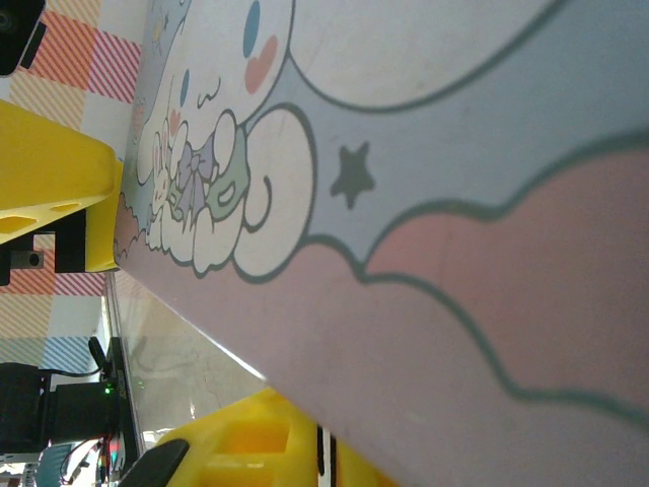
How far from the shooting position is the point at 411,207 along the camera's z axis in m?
0.06

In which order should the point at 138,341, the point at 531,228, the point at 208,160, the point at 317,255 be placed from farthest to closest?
the point at 138,341
the point at 208,160
the point at 317,255
the point at 531,228

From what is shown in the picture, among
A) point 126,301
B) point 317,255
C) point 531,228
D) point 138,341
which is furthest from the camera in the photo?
point 126,301

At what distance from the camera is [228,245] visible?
3.85 inches

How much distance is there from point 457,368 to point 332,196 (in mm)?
35

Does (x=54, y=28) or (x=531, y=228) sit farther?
(x=54, y=28)

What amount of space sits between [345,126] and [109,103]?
0.66 meters

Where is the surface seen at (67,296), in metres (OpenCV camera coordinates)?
(-0.444, 0.091, 0.696)

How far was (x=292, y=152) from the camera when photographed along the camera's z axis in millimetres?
82

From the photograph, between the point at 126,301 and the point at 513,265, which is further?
the point at 126,301

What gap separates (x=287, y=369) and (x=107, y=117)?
0.66m

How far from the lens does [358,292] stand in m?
0.07

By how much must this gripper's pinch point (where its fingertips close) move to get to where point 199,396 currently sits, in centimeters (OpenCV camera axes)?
(-8.2, 6.6, 17.2)

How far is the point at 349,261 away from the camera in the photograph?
0.07 metres

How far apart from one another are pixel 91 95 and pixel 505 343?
2.274 ft

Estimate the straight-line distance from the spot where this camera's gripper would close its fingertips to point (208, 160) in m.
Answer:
0.07

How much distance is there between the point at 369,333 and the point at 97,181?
0.297 ft

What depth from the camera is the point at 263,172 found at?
0.295ft

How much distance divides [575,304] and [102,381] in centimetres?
52.7

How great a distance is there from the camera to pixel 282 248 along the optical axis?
0.08 metres

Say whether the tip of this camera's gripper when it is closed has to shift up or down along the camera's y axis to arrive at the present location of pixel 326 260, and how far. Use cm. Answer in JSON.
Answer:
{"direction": "up", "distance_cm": 3.2}

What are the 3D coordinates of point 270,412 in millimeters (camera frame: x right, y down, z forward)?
(-9, 31, 72)

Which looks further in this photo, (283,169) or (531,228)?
(283,169)

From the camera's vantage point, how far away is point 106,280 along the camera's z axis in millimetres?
692

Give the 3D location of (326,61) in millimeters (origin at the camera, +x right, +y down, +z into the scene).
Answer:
(1, -35, 77)

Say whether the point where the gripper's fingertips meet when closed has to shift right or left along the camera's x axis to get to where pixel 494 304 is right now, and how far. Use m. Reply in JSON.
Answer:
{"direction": "right", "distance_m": 0.020}

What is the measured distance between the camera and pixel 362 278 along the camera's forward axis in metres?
0.07
